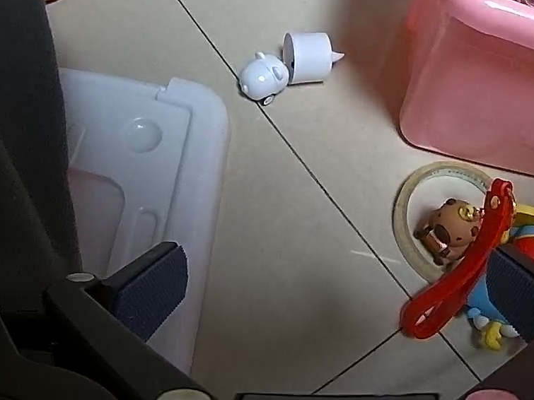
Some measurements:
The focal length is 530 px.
I'm curious, is the white cup narrower than 3 cm?
[A] Yes [B] No
B

Taking the pink bin at [527, 97] as the starting point, is the tape roll up or down in the frame?
[A] down [B] up
A

Which side of the image would the pink bin at [527, 97] move toward on its way to the white cup, the left or the right?
[A] left [B] right
A

The tape roll: which way does the small white pig have to move to get there, right or left?
[A] left [B] right
B

